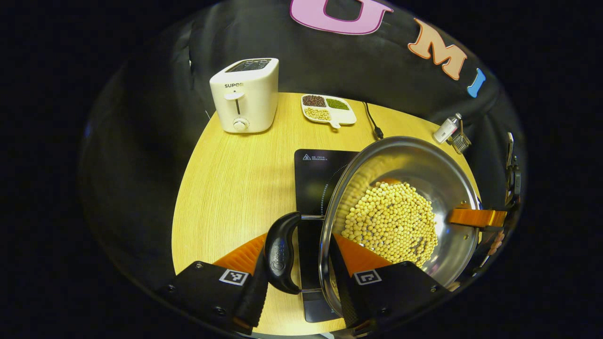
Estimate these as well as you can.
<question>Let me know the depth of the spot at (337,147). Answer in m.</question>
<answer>0.33</answer>
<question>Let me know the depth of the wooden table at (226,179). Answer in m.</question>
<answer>0.24</answer>
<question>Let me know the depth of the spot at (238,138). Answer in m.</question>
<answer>0.29</answer>
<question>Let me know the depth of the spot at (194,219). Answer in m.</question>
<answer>0.19</answer>
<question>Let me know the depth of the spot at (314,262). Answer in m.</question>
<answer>0.16</answer>
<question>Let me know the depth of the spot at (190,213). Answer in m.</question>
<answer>0.20</answer>
